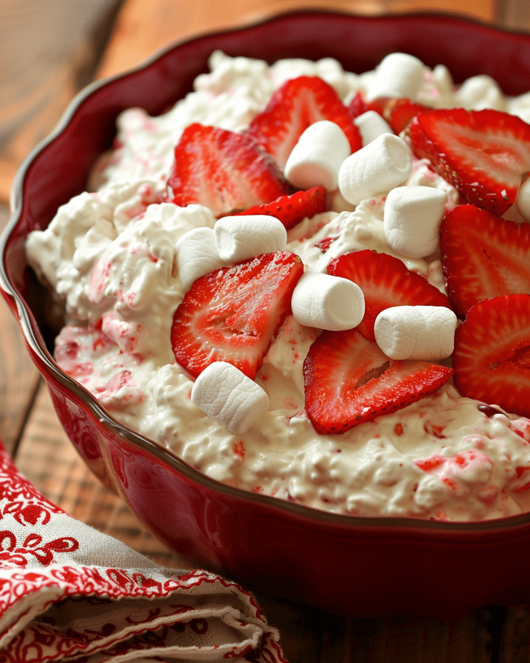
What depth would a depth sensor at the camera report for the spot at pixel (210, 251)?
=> Roughly 217 mm
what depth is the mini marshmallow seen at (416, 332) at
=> Roughly 203 mm
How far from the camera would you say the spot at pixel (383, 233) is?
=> Roughly 220 mm
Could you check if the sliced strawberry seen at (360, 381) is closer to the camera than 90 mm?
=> No
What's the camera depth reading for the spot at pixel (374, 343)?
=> Roughly 210 mm
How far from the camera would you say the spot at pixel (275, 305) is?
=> Roughly 210 mm
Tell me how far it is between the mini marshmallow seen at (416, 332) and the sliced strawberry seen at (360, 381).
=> Roughly 14 mm
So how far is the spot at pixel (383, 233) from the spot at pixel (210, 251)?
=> Roughly 34 mm
